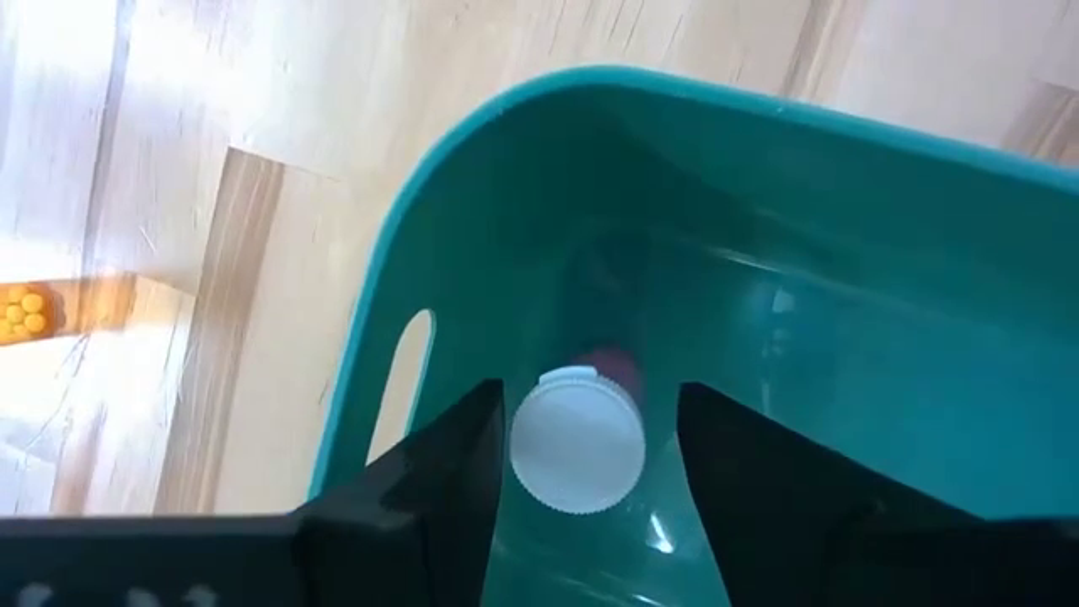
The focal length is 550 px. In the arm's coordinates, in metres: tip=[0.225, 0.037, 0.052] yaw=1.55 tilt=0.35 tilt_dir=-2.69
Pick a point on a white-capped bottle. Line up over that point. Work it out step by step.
White-capped bottle: pixel (575, 442)
Going straight down, the gripper lands at: (594, 403)
Gap right in the image ~ -0.003 m
Gap up in the image ~ -0.005 m
Image right, in the arm's axes = (cos(yaw), sin(yaw)) = (cos(1.55), sin(1.55)) = (0.021, 1.000)
Image up, in the arm's axes = (-sin(yaw), cos(yaw)) = (-1.000, 0.021)
Move = gap right * image right + gap up * image up = -0.003 * (0.021, 1.000) + (-0.005) * (-1.000, 0.021) = (0.005, -0.003) m
Goal = tip + move = (0.225, 0.037) + (0.005, -0.003) = (0.230, 0.034) m
Length of the move = sqrt(0.005**2 + (-0.003)**2) = 0.006 m
Lined up to begin with (within 0.02 m)? 0.006 < 0.02, so yes
